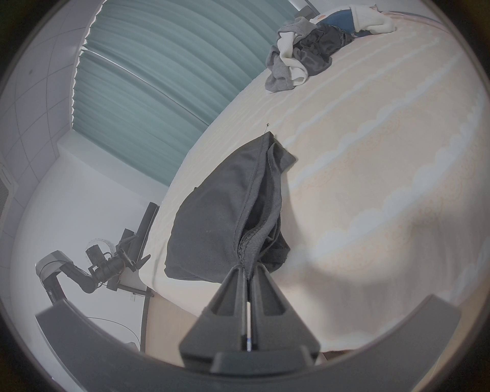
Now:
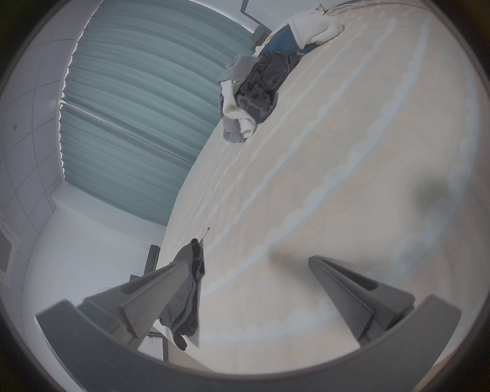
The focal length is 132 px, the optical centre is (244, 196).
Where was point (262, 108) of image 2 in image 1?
[318, 63]
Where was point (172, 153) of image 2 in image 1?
[189, 111]
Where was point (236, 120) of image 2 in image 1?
[289, 68]
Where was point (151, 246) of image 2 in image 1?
[150, 203]
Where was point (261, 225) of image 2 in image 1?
[331, 134]
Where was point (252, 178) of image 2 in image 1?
[310, 108]
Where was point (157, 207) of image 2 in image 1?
[163, 165]
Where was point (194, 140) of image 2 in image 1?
[215, 102]
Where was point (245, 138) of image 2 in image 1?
[294, 86]
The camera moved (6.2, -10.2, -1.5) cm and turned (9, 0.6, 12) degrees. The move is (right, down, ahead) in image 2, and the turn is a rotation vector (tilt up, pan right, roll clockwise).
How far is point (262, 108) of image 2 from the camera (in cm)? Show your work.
Match in image 1: (318, 63)
Lens distortion: too large to triangulate
Depth by eye ≈ 25.3 cm
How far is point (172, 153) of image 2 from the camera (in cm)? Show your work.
Match in image 1: (189, 111)
Lens distortion: too large to triangulate
Depth by eye ≈ 156.5 cm
